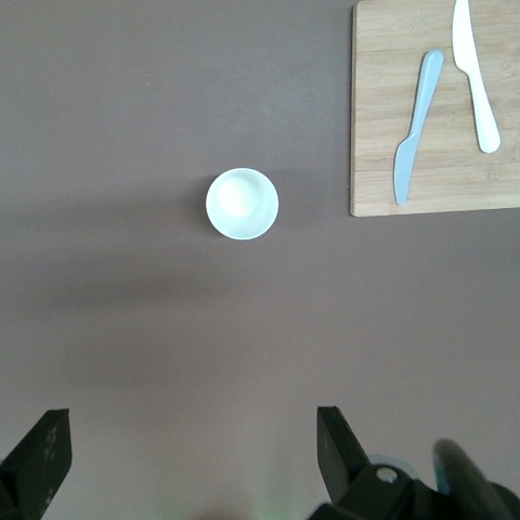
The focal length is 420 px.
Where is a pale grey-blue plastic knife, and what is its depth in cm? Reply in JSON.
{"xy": [431, 65], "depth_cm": 47.5}
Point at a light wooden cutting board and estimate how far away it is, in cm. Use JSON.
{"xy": [455, 178], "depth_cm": 50.5}
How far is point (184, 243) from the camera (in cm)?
53.9
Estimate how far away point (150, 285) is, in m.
0.552
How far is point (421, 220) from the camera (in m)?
0.530
